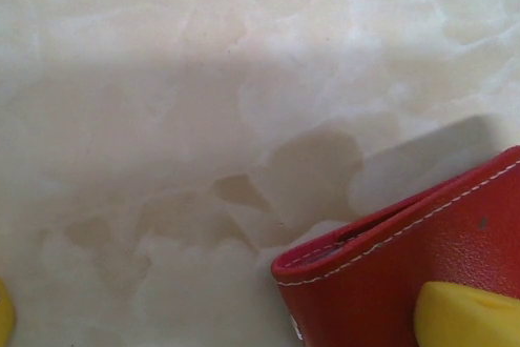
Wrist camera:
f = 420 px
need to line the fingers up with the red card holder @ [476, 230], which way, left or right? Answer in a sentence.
To grasp the red card holder @ [476, 230], the jaws have to slide right.
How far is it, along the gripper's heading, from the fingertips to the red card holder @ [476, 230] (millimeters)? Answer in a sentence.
Moving straight along its axis, the tool tip reaches the level of the red card holder @ [476, 230] after 9 mm.
